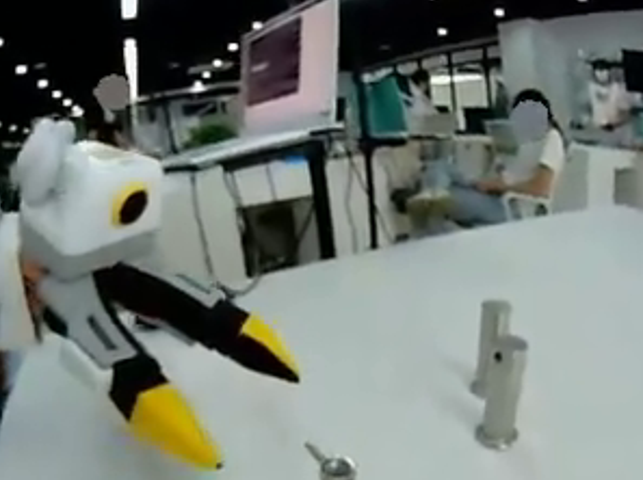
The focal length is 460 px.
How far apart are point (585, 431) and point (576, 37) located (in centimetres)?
567.4

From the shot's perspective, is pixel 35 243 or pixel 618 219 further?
pixel 618 219

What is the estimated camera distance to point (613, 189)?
3.10 metres

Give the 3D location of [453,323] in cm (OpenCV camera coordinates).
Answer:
(12.2, 7.2, 40.4)

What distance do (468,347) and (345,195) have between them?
5.926 feet

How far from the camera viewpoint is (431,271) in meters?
0.55

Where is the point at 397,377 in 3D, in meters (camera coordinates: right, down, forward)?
(0.057, 0.098, 0.322)

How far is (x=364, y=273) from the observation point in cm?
56.4

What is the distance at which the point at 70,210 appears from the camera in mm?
207

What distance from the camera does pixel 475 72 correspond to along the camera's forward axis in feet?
17.65

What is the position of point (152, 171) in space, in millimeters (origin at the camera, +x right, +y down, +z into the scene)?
(-90, -40, 237)

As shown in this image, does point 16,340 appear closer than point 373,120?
Yes

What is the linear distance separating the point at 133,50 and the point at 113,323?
5.56 m

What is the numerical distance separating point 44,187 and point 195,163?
40.8 centimetres

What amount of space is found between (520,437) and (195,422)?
0.620 feet

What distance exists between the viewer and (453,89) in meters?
5.58

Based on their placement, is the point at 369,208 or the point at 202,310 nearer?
the point at 202,310

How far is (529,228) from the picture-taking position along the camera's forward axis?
28.54 inches

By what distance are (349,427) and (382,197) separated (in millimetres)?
2026

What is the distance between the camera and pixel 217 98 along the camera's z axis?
5.27 m

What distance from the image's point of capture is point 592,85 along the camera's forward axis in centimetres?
416.9

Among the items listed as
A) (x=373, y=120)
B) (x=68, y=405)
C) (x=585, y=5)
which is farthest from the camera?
(x=585, y=5)

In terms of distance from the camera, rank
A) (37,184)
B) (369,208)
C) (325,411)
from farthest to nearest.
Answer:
1. (369,208)
2. (325,411)
3. (37,184)
